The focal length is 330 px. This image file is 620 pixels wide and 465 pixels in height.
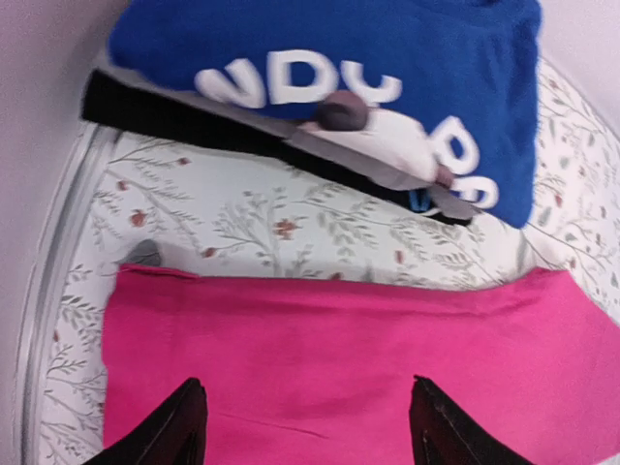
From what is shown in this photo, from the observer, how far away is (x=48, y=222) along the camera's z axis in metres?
0.178

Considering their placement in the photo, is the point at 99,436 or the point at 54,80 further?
the point at 99,436

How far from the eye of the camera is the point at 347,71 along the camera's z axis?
5.50 inches

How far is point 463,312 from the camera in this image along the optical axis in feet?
0.751

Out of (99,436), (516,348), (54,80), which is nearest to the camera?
(54,80)

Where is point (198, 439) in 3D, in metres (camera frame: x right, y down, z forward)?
(-0.033, 0.063, 0.081)

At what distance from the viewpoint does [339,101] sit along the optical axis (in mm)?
138

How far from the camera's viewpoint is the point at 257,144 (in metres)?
0.199

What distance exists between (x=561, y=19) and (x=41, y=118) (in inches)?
19.42

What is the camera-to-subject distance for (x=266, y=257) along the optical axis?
0.693 feet

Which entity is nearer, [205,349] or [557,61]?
[205,349]

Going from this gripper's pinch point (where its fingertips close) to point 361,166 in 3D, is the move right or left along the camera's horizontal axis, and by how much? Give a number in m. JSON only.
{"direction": "right", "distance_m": 0.030}

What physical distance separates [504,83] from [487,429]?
0.944 feet

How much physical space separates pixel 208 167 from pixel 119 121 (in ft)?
0.215

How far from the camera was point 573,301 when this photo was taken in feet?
0.852

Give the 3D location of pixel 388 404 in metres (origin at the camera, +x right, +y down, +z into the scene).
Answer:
(0.056, 0.122, 0.202)

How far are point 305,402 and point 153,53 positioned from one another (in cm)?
20.6

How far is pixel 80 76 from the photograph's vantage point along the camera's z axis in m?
0.175

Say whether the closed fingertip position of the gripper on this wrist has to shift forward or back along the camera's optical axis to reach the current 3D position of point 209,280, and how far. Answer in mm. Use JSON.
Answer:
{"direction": "forward", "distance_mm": 92}

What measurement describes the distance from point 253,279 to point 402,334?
0.346ft

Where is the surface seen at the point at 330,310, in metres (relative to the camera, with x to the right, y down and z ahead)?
(0.014, 0.050, 0.197)

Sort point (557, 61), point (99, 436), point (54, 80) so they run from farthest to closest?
point (557, 61), point (99, 436), point (54, 80)

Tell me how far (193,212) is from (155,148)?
5.1 centimetres

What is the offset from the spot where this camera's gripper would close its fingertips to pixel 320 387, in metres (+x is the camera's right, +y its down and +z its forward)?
(0.008, 0.045, 0.093)

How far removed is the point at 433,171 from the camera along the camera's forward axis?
156 millimetres

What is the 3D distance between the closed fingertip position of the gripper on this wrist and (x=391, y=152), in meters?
0.112
